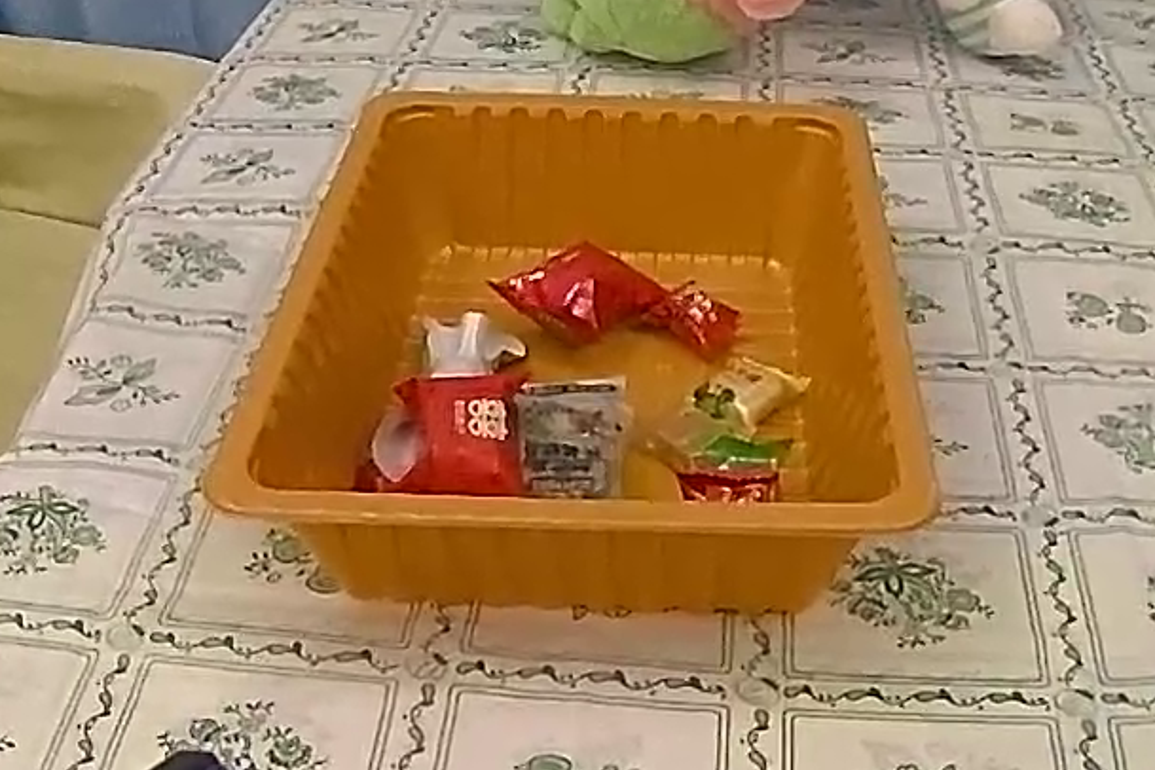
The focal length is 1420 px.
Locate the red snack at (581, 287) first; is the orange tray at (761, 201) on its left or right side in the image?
right
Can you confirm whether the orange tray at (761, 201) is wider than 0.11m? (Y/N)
Y
